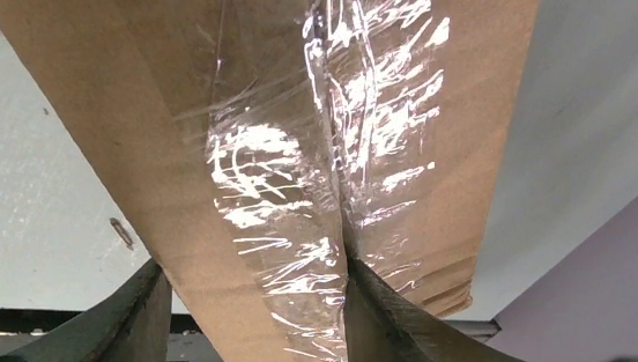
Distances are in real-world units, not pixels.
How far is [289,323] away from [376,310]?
54 mm

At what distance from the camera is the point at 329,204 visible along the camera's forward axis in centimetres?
12.6

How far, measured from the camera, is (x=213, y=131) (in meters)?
0.105

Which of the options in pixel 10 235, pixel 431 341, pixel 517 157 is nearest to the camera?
pixel 431 341

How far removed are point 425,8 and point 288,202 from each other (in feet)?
0.171

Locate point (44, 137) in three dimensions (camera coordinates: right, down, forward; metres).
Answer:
(-0.123, -0.020, 0.212)

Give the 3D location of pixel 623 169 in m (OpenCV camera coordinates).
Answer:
(0.328, -0.011, 0.574)

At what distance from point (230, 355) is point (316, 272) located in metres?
0.051

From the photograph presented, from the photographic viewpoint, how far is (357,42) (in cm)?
10.3

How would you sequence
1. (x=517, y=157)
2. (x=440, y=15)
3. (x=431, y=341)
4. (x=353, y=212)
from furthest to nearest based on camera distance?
(x=517, y=157), (x=353, y=212), (x=440, y=15), (x=431, y=341)

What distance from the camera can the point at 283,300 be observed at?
145mm

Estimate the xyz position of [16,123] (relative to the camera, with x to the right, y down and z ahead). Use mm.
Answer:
(-130, -25, 202)

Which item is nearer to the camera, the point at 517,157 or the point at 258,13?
the point at 258,13

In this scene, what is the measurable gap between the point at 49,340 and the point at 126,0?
0.061 m

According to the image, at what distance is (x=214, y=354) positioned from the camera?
41.5 cm

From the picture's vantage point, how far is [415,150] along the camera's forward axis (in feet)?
0.418

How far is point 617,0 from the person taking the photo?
35.4 centimetres

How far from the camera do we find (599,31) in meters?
0.369

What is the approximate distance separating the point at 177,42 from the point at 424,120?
61 millimetres

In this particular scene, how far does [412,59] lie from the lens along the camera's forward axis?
111 millimetres

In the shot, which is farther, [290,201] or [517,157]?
[517,157]

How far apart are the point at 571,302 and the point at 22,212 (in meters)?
0.715
